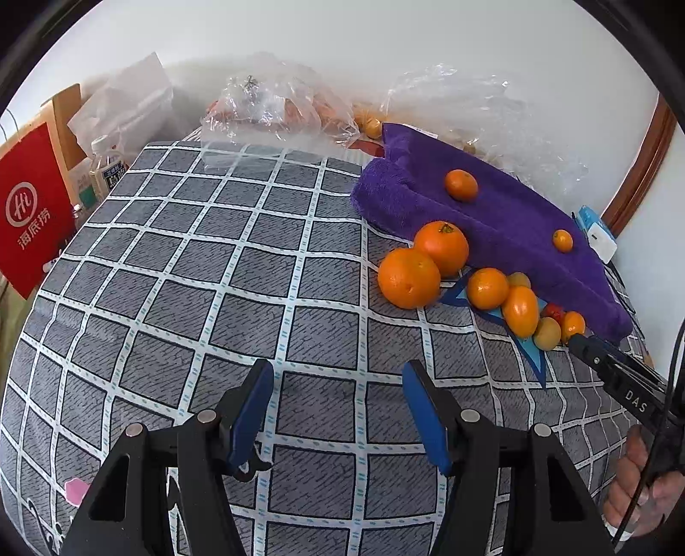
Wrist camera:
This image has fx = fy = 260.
The big orange seen at [407, 275] has a width of 3.9 centimetres.
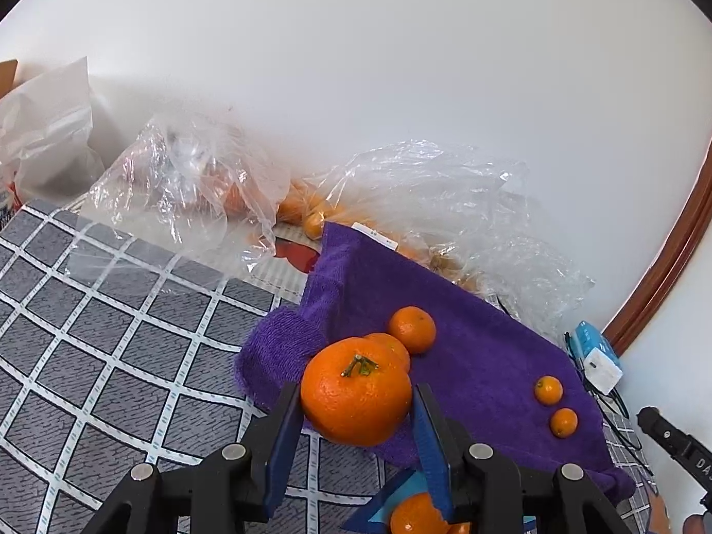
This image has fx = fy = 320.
The large orange seen at [357, 393] has a width of 3.8 centimetres.
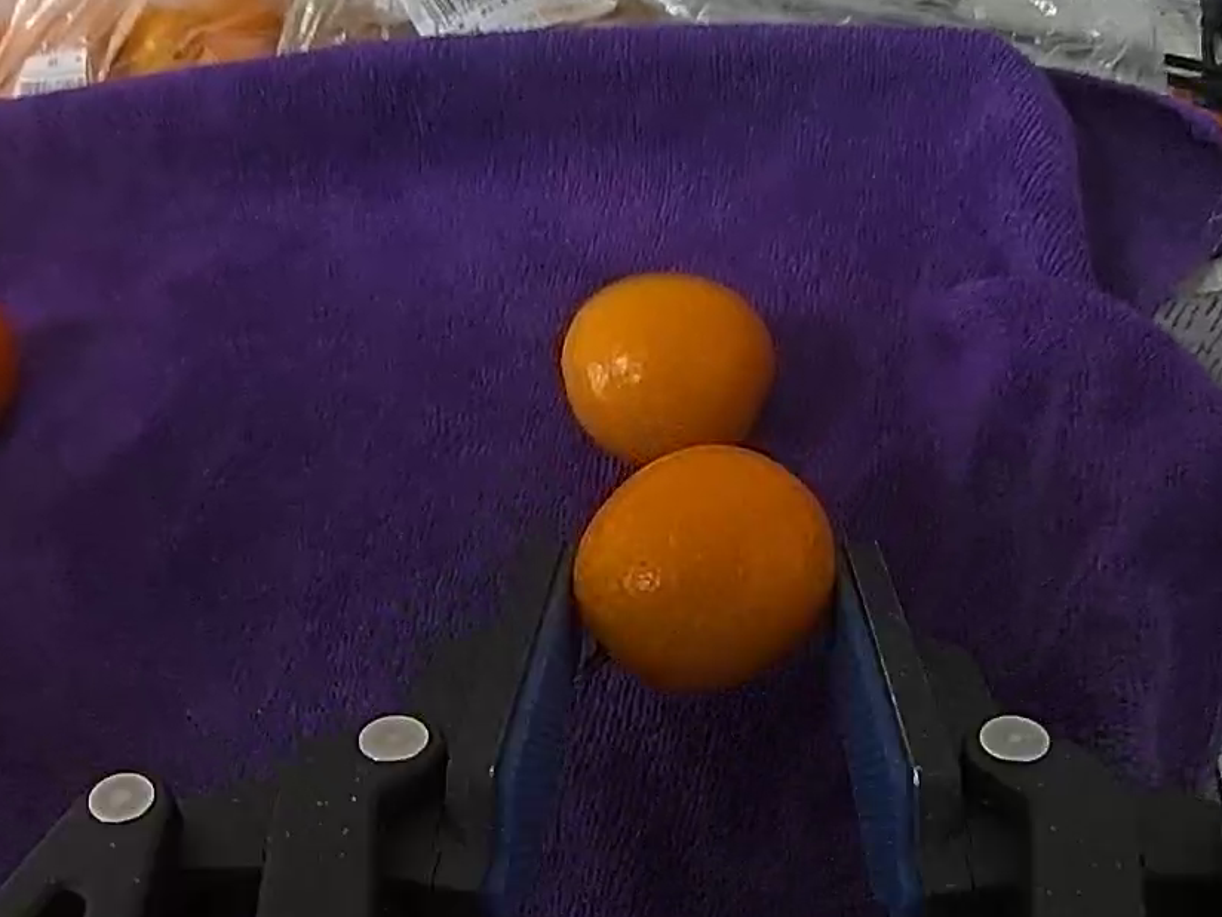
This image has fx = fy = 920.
The small orange seen at [705, 566] has a width of 3.1 centimetres.
